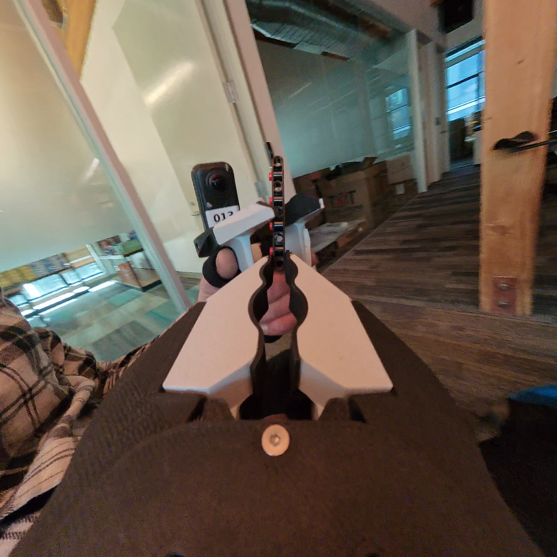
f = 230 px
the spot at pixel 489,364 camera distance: 0.97 metres.
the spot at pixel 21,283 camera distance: 3.29 metres.
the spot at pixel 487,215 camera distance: 1.07 metres.
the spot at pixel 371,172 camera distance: 3.18 metres.
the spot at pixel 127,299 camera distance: 3.75 metres.
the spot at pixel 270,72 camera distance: 2.02 metres.
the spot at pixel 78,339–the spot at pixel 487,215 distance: 3.85 metres.
